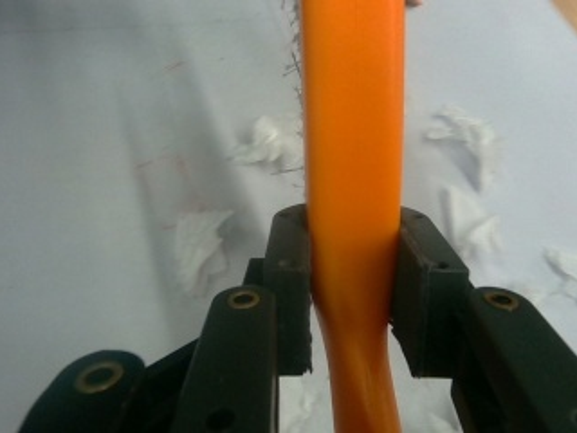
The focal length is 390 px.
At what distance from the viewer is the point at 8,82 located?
0.783ft

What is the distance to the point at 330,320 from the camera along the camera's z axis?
9.4cm

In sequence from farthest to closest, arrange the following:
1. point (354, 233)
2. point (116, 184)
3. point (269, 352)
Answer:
point (116, 184) → point (354, 233) → point (269, 352)

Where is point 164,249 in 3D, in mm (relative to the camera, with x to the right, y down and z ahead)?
(-64, 17, 208)

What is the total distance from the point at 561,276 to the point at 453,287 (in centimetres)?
21.8

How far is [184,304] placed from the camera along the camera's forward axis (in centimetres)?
19.7

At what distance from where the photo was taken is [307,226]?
0.096 meters

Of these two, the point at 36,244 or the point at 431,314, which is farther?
the point at 36,244

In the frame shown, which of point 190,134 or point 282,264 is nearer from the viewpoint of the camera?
point 282,264

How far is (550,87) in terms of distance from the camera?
1.045 ft

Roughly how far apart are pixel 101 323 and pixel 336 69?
0.165m

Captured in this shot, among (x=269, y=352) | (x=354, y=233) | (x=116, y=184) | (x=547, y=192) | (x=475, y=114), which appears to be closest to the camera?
(x=269, y=352)

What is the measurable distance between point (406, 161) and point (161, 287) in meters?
0.171

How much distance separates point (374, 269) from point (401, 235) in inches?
0.40

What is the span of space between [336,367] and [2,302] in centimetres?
16.8

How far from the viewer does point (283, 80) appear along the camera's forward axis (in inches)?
10.82

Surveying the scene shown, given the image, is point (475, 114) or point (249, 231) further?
point (475, 114)

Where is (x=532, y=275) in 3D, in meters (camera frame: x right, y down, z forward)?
(0.153, 0.037, 0.235)

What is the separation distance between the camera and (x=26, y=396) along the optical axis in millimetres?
171

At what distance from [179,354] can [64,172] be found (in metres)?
0.186

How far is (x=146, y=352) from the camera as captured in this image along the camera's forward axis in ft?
0.607

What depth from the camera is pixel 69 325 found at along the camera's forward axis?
7.31 inches

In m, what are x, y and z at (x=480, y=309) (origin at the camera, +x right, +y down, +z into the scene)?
(0.034, 0.016, 0.067)
